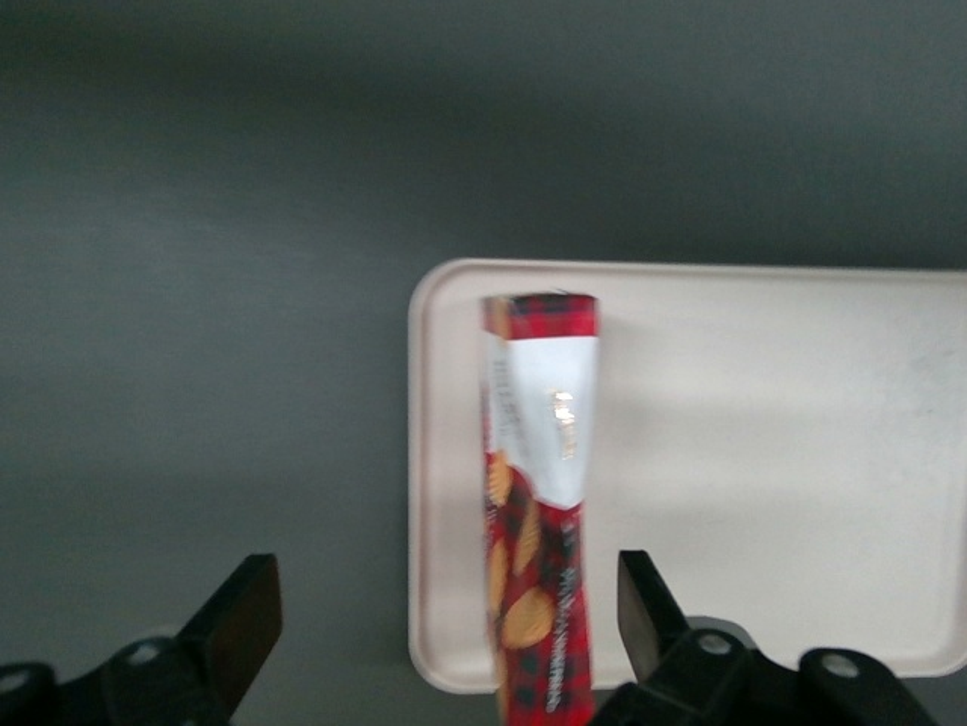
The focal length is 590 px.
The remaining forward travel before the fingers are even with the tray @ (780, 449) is 20.2 cm.
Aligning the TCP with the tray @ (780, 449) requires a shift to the right.
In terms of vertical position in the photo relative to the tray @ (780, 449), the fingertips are further down.
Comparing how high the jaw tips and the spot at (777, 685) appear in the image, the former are higher.
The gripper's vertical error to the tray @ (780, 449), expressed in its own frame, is 3.2 cm down.
